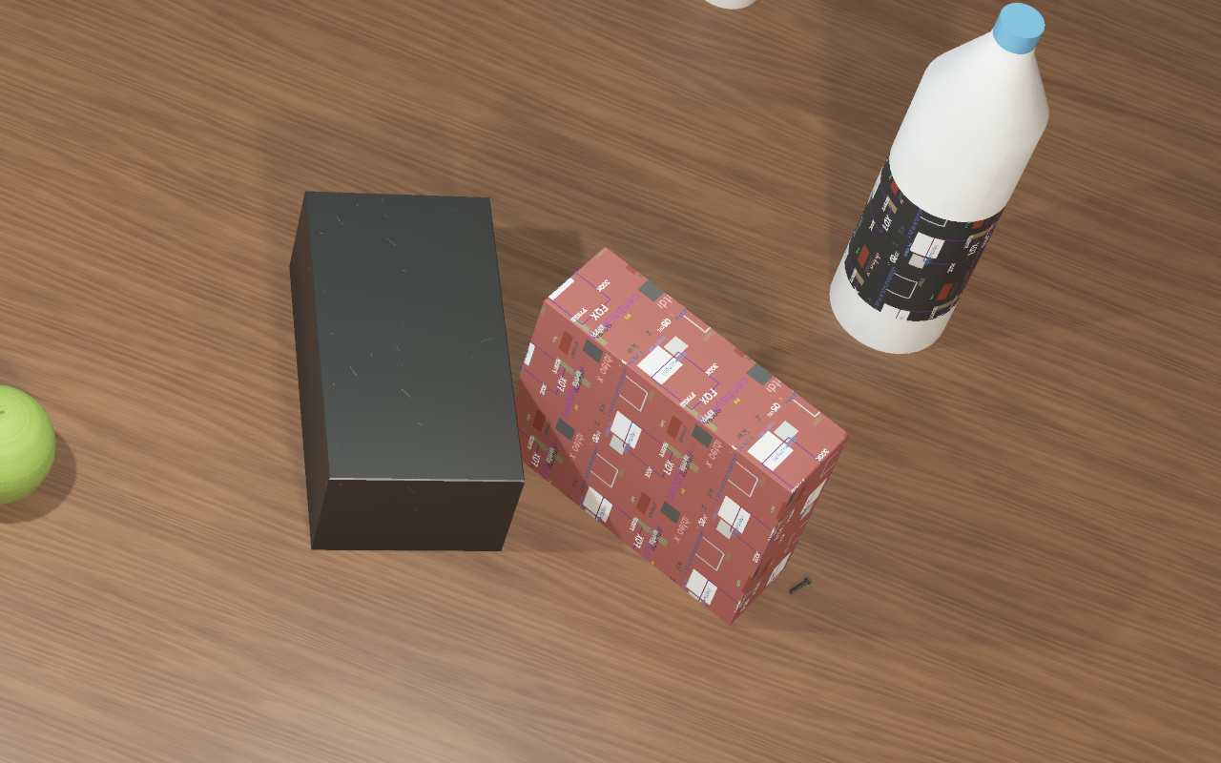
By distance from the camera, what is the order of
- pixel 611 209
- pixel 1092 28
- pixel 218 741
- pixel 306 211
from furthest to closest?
pixel 1092 28, pixel 611 209, pixel 306 211, pixel 218 741

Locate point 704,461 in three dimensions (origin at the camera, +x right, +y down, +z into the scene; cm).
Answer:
(6.0, 5.0, 198.3)

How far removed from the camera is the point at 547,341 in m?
2.016

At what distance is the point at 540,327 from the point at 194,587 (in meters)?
0.278

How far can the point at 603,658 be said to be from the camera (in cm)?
204.1

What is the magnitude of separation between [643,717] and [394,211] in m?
0.381

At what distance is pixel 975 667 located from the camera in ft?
6.884

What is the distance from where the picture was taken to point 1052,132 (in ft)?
7.857

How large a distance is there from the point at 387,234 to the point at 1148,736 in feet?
2.001

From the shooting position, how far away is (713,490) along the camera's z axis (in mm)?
1996

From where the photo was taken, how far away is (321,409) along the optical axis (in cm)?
200.8

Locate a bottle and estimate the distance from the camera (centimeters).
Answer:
(943, 187), 209.0 centimeters

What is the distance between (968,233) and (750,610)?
29.8 cm

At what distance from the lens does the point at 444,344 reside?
6.731 feet

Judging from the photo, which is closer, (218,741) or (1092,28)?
(218,741)

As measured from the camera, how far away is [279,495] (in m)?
2.061

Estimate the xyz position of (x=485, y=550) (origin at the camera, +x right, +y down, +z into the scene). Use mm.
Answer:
(-83, 112, 2068)

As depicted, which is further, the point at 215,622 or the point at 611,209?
the point at 611,209
